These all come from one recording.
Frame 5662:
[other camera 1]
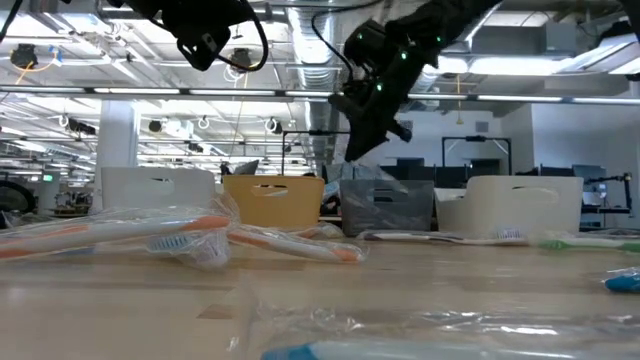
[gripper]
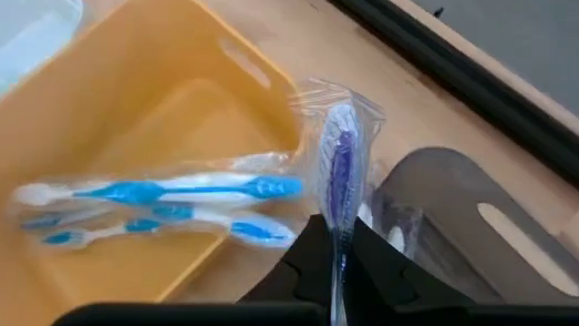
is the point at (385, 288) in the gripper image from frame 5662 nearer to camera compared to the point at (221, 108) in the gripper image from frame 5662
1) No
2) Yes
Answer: 2
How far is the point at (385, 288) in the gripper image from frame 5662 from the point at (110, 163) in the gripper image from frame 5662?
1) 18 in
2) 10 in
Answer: 2
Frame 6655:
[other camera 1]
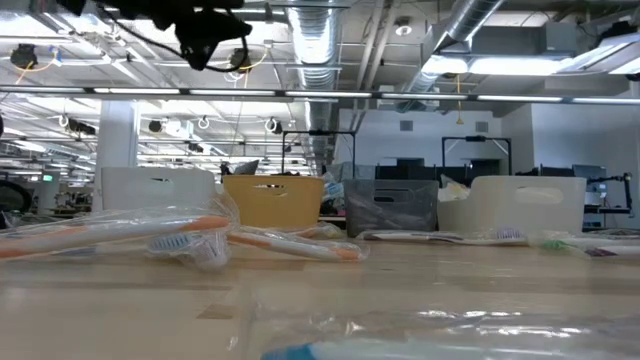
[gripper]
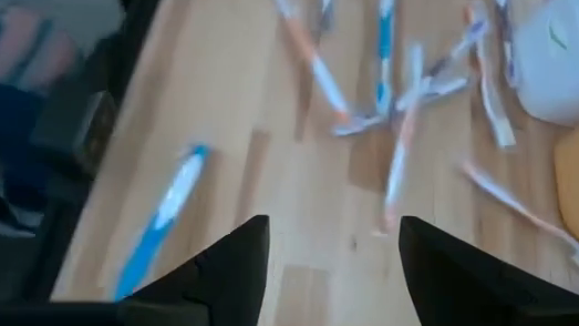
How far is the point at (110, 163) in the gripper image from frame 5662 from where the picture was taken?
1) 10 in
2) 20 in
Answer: 1
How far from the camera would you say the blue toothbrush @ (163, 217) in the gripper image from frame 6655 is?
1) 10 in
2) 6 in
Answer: 1
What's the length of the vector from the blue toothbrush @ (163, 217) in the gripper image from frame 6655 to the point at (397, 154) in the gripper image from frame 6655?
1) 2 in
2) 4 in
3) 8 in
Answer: 3
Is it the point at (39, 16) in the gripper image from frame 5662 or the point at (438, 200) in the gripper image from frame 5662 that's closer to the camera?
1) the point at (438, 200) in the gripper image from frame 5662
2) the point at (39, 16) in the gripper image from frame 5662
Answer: 1
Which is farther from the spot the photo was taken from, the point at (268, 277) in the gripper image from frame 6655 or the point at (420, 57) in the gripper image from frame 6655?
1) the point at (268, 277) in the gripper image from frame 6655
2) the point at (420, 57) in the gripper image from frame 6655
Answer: 2
